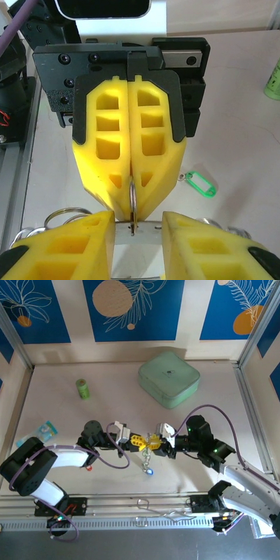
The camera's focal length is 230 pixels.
[INFO] claw tip to the green-tagged key at <200, 182> distance: 26 cm
